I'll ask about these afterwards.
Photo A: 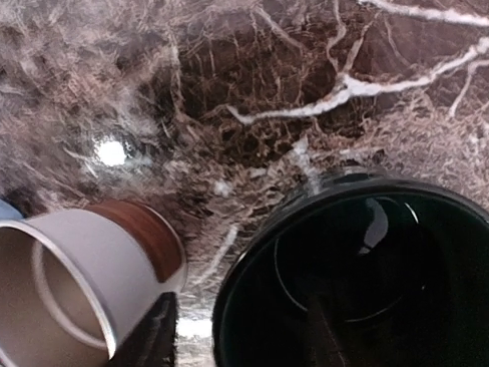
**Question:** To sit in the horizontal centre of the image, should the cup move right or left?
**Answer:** right

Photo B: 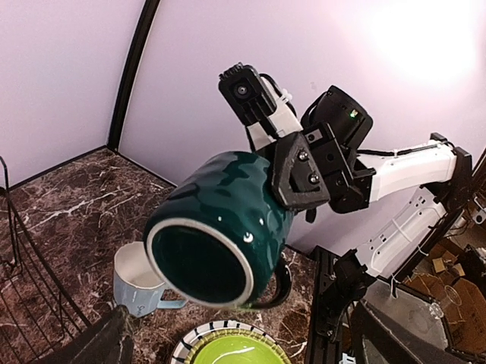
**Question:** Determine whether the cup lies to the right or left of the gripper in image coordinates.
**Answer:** left

